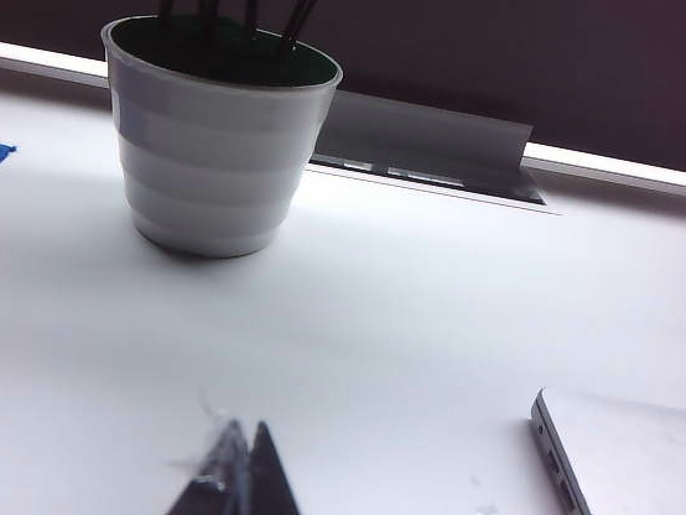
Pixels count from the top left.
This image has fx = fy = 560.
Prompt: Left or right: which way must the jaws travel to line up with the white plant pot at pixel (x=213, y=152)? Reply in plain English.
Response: Left!

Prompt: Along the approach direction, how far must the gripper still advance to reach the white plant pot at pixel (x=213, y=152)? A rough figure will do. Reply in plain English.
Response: Something like 253 millimeters.

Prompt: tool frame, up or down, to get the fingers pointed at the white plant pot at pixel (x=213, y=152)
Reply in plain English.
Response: It's down.

